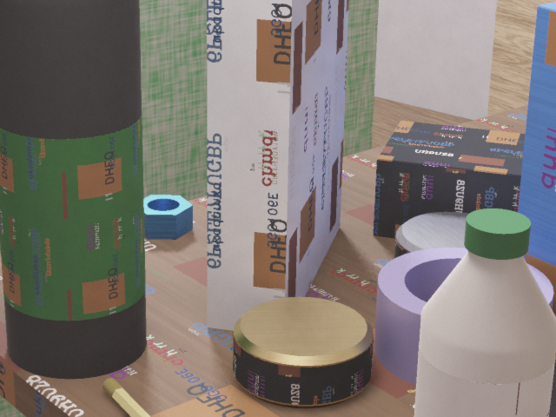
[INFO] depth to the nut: 40 inches
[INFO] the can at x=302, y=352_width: 3 inches
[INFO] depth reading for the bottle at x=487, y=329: 24 inches
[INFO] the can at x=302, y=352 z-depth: 31 inches
